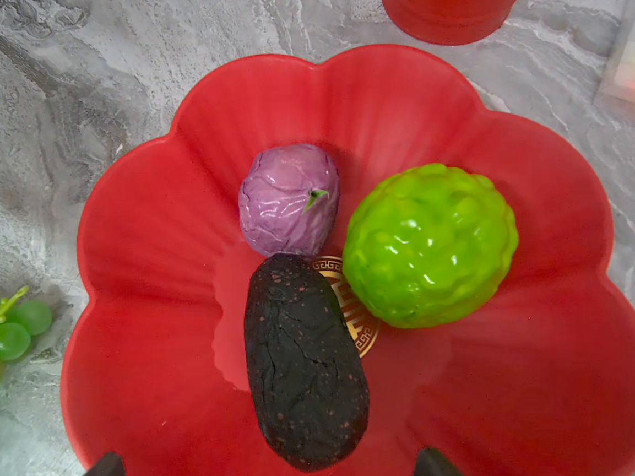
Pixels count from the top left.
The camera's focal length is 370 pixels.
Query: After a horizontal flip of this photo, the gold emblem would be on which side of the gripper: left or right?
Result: left
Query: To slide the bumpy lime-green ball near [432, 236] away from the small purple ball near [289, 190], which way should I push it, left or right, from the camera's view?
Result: right
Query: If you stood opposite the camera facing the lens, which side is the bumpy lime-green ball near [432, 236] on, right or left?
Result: left
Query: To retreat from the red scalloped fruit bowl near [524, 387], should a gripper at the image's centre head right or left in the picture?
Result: left
